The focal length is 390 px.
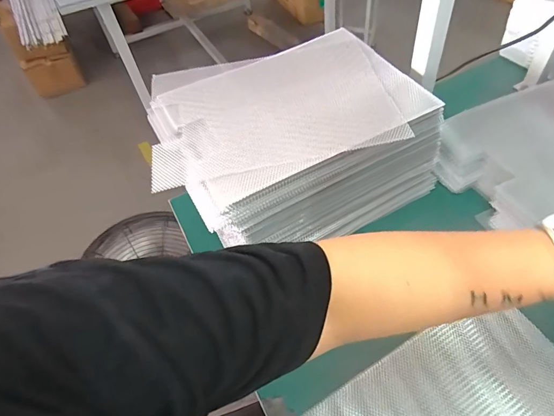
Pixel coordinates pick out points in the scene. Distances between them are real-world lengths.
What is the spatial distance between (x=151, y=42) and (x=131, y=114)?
60.4 cm

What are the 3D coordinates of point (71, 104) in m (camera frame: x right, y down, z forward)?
(-1.023, -0.519, 2.018)

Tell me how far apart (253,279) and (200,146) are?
0.29 metres

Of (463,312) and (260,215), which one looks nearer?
(463,312)

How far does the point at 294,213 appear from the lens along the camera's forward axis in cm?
51.0

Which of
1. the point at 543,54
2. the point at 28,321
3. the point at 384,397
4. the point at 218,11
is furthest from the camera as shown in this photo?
the point at 218,11

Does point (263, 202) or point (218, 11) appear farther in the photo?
point (218, 11)

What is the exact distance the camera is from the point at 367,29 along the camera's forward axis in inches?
76.15

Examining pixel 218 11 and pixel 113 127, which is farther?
pixel 218 11

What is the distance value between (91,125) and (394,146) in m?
1.92

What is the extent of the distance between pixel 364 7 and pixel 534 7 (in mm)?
1197

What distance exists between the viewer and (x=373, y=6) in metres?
1.94

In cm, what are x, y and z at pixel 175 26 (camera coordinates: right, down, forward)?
(-57.0, -103.5, 225.0)

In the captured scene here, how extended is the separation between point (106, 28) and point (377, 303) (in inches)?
88.63

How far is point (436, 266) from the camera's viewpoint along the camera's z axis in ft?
0.95

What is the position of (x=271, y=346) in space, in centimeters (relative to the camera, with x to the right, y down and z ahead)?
(-0.3, 9.6, 26.8)

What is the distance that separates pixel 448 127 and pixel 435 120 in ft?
0.39

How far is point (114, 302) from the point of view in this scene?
0.23 m

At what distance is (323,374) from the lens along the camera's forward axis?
53.6 centimetres

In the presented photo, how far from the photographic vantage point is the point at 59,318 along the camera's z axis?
207 millimetres

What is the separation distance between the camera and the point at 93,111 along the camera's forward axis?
6.660 ft

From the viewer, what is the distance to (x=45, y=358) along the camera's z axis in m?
0.19

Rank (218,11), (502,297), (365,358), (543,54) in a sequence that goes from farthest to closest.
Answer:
(218,11) → (543,54) → (365,358) → (502,297)
